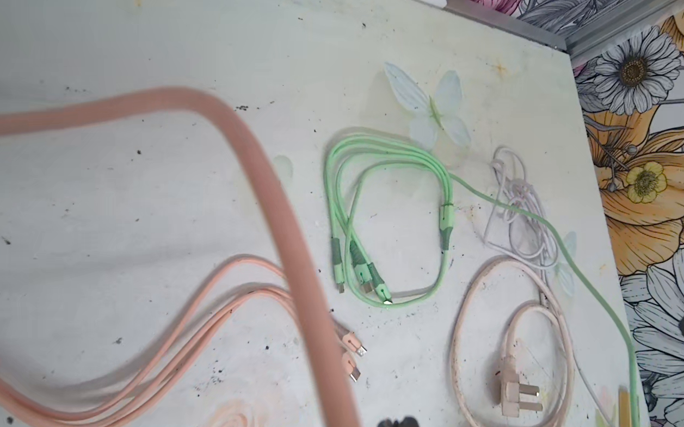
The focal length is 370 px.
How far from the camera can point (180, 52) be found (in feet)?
0.86

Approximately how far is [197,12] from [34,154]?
130 mm

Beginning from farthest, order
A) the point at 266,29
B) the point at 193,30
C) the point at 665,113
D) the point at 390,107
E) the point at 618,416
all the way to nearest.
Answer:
the point at 665,113 → the point at 618,416 → the point at 390,107 → the point at 266,29 → the point at 193,30

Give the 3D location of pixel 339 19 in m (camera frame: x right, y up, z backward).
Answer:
(0.002, 0.158, -0.334)

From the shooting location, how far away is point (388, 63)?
1.154 feet

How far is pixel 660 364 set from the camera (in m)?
0.52

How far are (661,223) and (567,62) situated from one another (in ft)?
0.93

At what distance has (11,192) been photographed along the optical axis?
0.689 feet

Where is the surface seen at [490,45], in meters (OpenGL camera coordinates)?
(0.186, 0.195, -0.442)

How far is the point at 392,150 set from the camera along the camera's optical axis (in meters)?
0.33

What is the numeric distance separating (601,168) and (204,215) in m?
0.64

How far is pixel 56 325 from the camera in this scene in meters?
0.20

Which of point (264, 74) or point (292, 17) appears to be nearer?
point (264, 74)

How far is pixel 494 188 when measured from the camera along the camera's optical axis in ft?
1.29

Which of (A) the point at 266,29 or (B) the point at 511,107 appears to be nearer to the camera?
(A) the point at 266,29

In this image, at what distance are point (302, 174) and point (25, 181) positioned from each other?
148 millimetres

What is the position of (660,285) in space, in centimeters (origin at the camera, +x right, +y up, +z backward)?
(51.8, -10.8, -51.5)

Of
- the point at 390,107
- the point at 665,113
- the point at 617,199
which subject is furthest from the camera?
the point at 617,199

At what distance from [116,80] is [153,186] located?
61mm

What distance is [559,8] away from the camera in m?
0.51

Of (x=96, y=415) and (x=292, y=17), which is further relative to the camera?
(x=292, y=17)

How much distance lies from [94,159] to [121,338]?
3.67 inches

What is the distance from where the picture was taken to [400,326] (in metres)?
0.30
